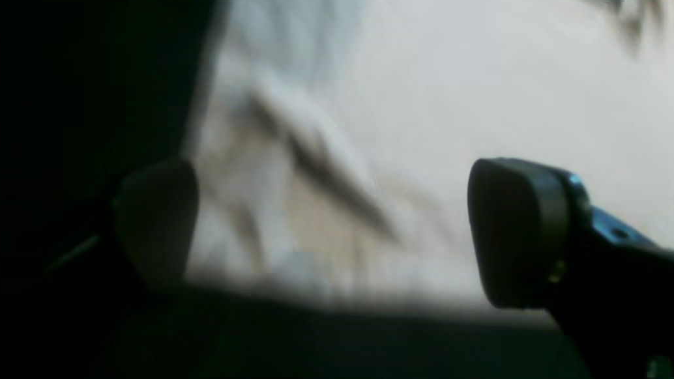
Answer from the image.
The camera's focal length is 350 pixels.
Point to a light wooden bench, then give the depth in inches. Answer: There isn't a light wooden bench in this view.
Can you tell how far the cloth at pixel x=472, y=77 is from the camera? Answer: In this image, the depth of the cloth at pixel x=472, y=77 is roughly 10.7 inches.
